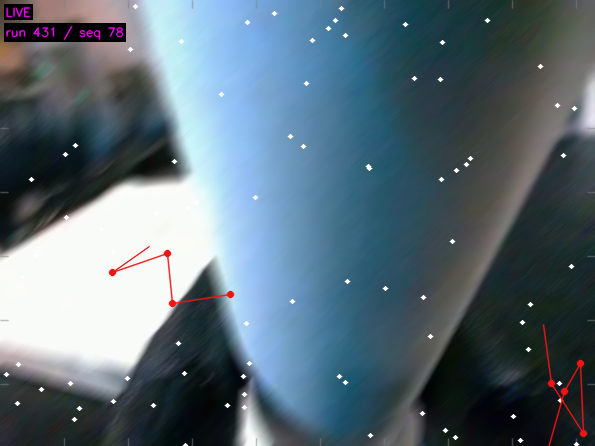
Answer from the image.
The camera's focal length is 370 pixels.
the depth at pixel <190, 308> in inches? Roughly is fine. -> 3
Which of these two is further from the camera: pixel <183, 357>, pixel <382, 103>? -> pixel <183, 357>
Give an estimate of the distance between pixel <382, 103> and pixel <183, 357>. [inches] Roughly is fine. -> 2
